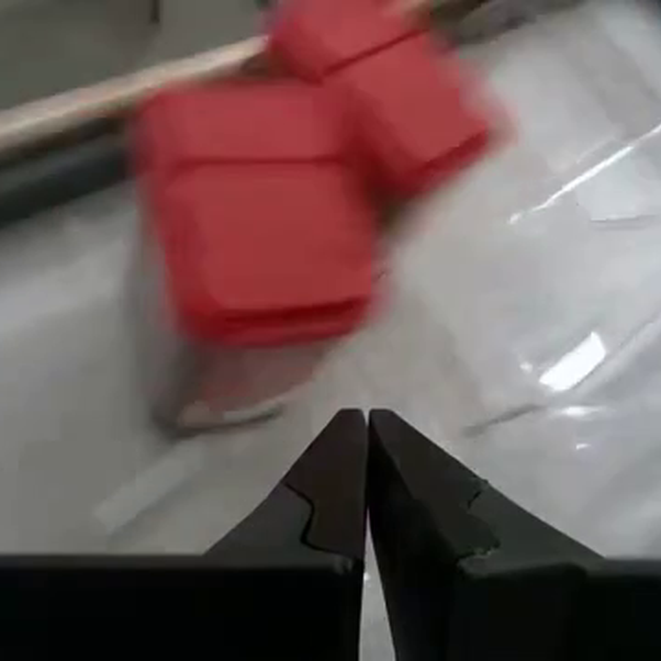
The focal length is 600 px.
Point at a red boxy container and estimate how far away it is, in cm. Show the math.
Position in the image: (257, 204)
Edges: (150, 258), (374, 251)
Apparent span = sqrt((374 - 150)**2 + (258 - 251)**2) = 224 px
Physical span ~ 4.6 cm
Distance from the camera = focal length * physical span / apparent span = 600 * 4.6 / 224 = 12.3 cm
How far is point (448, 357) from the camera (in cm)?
23.3
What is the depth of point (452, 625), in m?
0.061
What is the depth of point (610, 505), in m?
0.230
